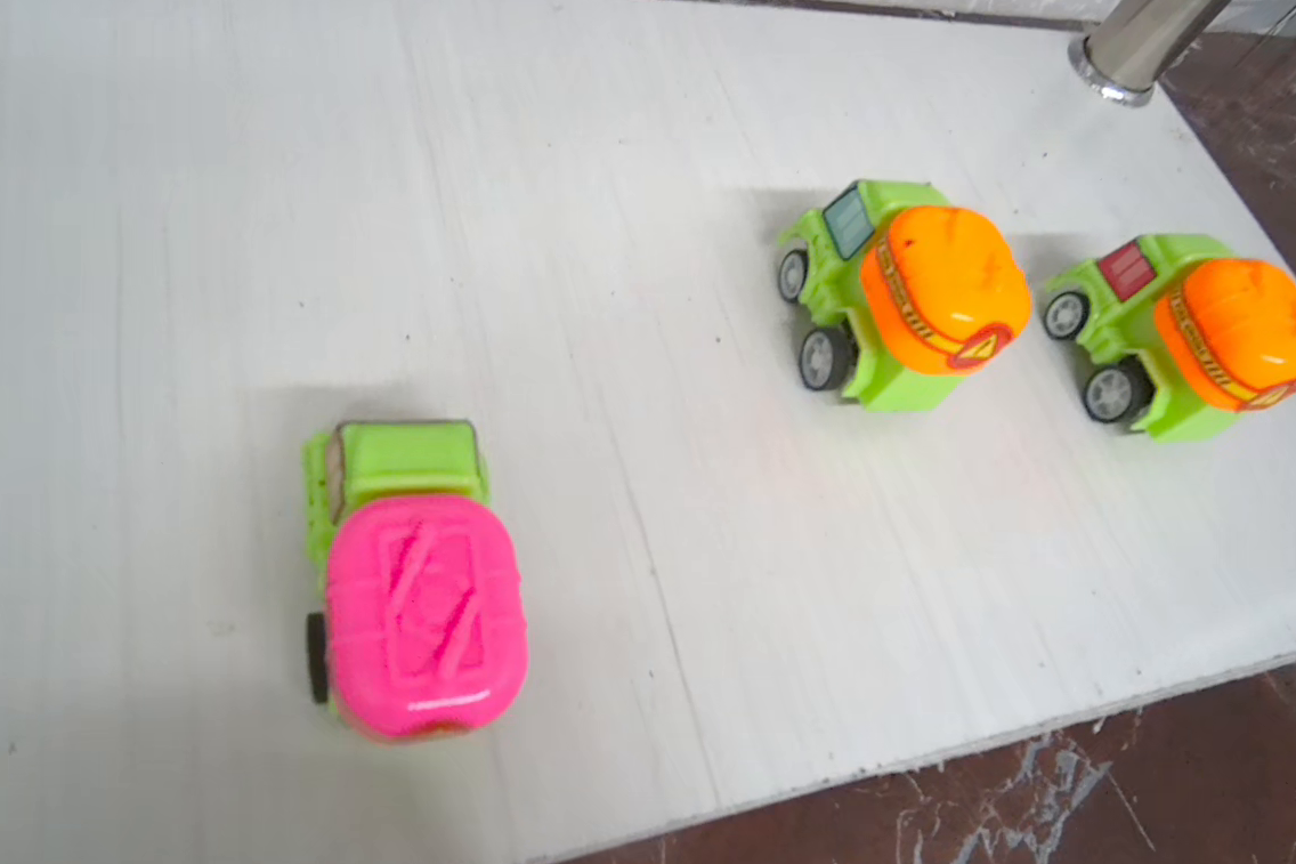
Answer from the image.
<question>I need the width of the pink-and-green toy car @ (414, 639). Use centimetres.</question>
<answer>About 2.5 centimetres.</answer>
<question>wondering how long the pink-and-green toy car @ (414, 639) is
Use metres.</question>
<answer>About 0.041 metres.</answer>
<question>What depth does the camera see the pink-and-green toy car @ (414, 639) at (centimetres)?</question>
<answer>About 9.6 centimetres.</answer>
